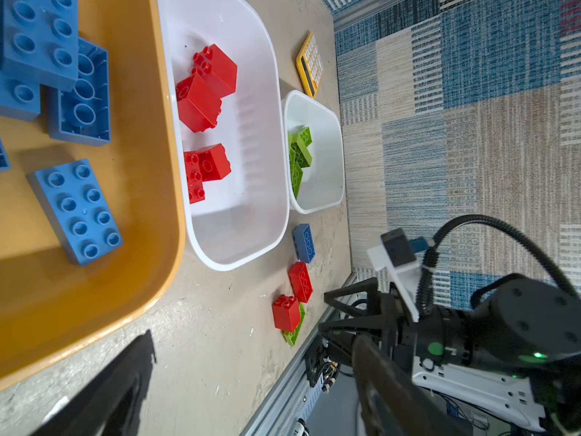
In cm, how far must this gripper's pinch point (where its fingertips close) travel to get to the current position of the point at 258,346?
30.1

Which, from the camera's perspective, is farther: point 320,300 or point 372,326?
point 320,300

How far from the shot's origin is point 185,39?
0.24m

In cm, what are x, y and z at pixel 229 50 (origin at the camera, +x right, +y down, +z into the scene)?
(-7.7, -19.3, 28.7)

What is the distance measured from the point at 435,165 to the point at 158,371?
75.9cm

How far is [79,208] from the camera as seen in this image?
0.15m

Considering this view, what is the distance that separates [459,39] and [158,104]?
2.526 ft

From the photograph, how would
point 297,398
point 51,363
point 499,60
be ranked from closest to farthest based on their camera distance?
1. point 51,363
2. point 297,398
3. point 499,60

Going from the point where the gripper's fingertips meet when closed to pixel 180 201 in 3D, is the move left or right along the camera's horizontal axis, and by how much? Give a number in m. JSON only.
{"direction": "left", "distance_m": 0.066}

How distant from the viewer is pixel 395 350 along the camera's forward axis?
0.29 metres

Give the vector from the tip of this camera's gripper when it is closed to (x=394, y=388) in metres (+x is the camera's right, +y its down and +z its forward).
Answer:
(0.044, -0.004, -0.020)

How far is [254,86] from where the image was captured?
0.30 m

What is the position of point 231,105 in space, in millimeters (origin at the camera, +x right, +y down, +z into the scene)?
(-79, -139, 310)

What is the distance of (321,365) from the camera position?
1.783 ft

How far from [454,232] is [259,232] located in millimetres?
629

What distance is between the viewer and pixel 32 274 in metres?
0.14

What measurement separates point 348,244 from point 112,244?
693 mm

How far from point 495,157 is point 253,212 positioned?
2.105 feet

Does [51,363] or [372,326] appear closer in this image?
[51,363]

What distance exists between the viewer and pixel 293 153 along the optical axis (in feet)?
1.37

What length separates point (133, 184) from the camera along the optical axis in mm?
181

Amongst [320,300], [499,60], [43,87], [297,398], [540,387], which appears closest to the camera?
[43,87]

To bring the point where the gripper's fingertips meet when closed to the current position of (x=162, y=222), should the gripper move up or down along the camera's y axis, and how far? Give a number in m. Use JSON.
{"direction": "up", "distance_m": 0.045}

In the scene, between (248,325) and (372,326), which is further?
(248,325)

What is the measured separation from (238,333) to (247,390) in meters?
0.08

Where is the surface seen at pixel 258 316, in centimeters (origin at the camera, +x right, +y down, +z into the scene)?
(-5.2, 13.6, 36.2)

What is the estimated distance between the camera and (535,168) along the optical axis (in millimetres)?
634
